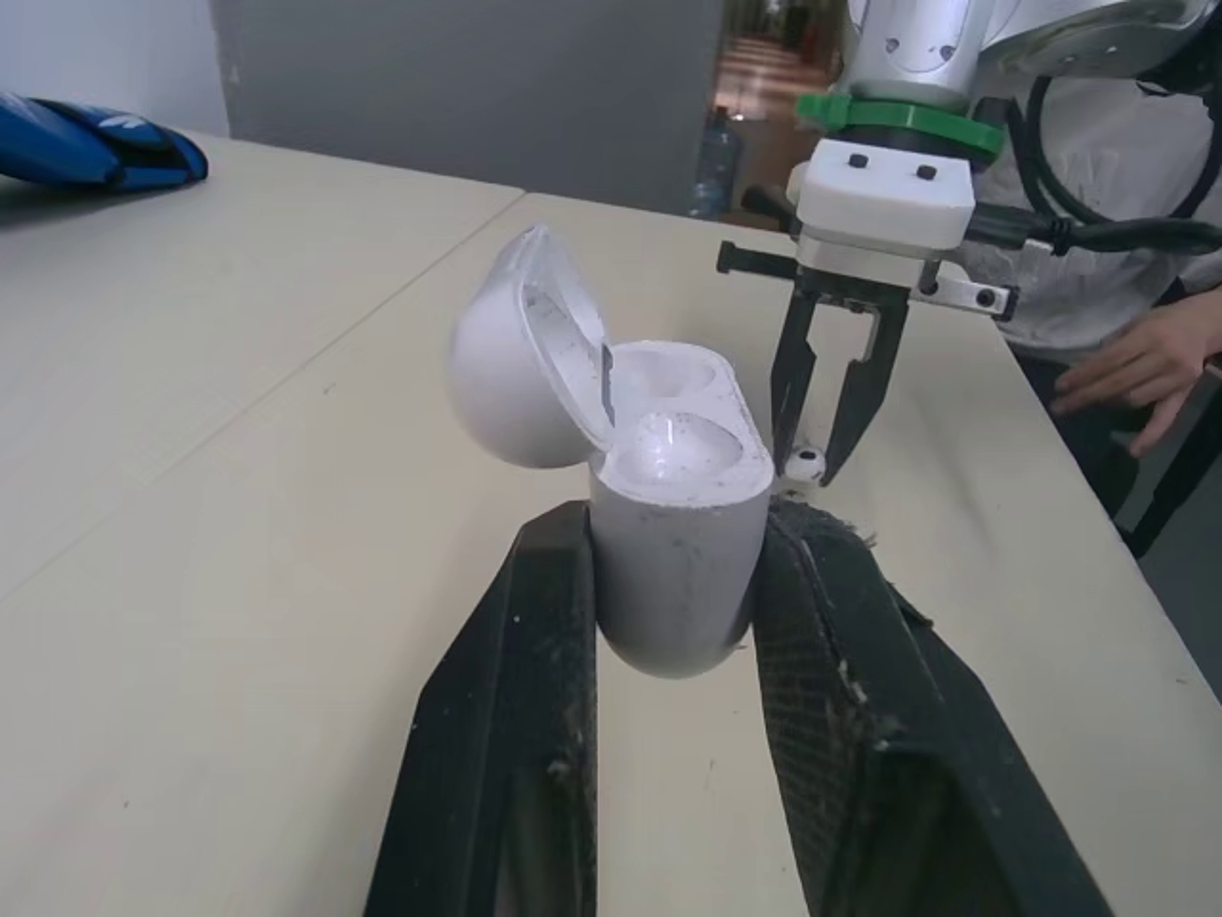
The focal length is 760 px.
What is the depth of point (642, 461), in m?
0.081
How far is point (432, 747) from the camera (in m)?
0.061
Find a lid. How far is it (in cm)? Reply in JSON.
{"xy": [527, 344], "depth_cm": 7.4}
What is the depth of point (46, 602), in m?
0.229
